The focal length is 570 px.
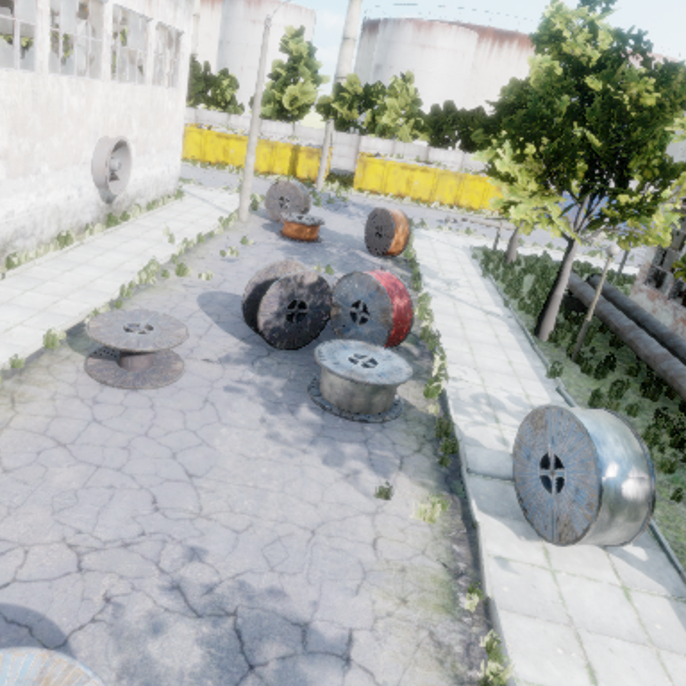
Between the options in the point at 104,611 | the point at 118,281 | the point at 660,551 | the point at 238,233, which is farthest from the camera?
the point at 238,233

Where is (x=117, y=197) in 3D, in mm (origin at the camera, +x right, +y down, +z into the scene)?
(-9334, -6044, 22274)

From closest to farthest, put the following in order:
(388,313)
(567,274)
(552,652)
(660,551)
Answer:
(552,652) → (660,551) → (388,313) → (567,274)

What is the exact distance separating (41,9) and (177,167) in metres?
14.0

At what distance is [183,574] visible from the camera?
288 inches

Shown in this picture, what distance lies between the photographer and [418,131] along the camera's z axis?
48.4 meters

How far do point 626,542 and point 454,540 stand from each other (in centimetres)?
244

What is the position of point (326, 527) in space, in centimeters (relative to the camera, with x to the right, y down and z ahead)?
(-30, 270, 870)

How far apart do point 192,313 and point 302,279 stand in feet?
11.9

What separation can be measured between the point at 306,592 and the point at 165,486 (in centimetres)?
271

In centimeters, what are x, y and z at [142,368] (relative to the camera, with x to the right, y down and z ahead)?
(-423, 51, 1161)

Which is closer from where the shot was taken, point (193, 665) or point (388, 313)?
point (193, 665)

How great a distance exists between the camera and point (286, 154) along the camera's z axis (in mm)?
41855

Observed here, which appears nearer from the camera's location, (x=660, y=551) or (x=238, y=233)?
(x=660, y=551)

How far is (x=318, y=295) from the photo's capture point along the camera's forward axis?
550 inches

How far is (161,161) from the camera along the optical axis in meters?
26.3

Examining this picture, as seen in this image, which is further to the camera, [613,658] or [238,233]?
[238,233]

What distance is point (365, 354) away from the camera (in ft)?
41.5

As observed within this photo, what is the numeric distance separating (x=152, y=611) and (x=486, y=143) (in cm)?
2379

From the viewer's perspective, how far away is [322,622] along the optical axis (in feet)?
23.6

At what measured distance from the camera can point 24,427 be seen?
921cm

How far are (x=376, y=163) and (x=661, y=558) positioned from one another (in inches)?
1426

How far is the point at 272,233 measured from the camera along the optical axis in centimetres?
2546
